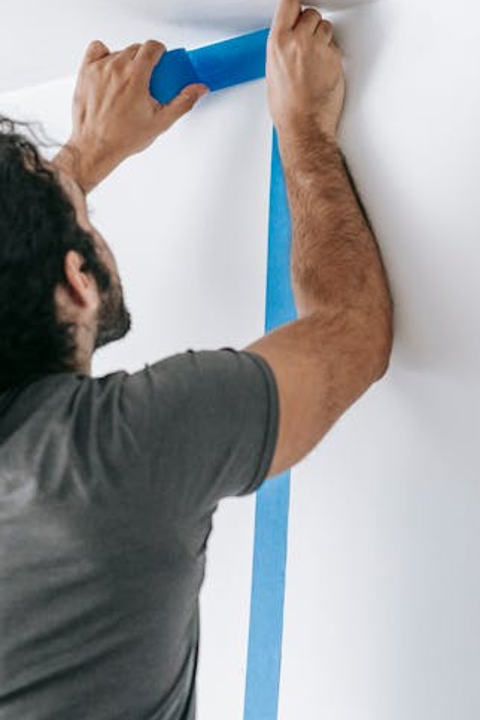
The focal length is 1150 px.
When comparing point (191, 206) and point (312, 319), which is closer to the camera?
point (312, 319)

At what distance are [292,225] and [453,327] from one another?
245 millimetres

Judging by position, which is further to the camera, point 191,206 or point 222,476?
point 191,206

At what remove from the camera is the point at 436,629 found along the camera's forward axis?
4.56 feet

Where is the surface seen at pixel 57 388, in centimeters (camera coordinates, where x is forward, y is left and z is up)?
(126, 20, -3)

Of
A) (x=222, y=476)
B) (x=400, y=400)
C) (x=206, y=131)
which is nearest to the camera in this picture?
(x=222, y=476)

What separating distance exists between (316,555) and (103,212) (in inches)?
25.6

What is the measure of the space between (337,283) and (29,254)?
37cm

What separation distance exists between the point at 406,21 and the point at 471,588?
71cm

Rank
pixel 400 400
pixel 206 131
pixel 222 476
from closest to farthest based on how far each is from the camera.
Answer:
pixel 222 476
pixel 400 400
pixel 206 131

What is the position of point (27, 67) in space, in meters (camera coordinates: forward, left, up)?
(1.87, 0.35, 0.48)

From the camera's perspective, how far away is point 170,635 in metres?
1.26

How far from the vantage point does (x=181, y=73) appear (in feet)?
5.45

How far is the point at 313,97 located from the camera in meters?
1.51

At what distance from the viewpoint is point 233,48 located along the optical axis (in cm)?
164

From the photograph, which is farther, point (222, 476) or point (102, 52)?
point (102, 52)

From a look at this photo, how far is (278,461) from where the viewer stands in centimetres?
125

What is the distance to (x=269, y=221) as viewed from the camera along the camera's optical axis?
5.25 ft

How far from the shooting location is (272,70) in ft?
5.00

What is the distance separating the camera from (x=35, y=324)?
129cm

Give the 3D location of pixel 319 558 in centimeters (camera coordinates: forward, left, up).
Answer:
(151, -10, -26)

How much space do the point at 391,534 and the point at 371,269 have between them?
1.08 ft

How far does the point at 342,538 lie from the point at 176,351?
1.28 feet
